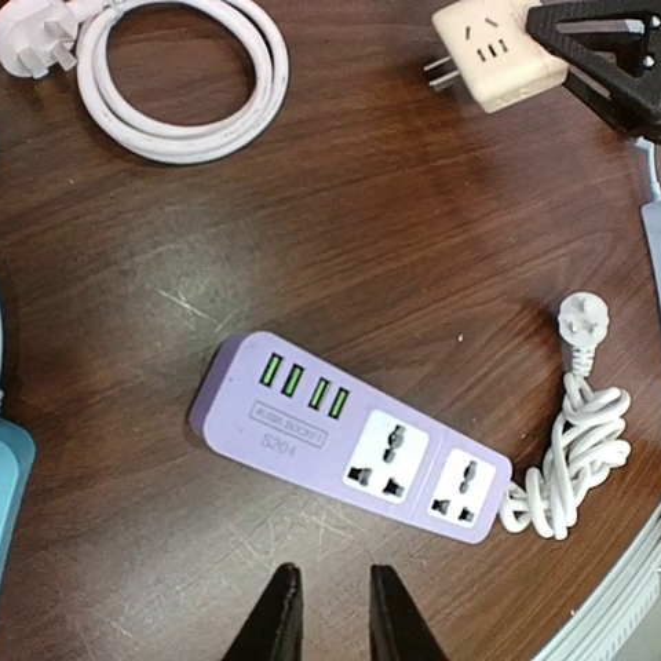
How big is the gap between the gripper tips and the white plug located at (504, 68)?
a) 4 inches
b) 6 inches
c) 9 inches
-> c)
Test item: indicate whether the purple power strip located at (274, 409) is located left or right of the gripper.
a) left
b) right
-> a)
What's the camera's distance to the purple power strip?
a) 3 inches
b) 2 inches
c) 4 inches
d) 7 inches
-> d)
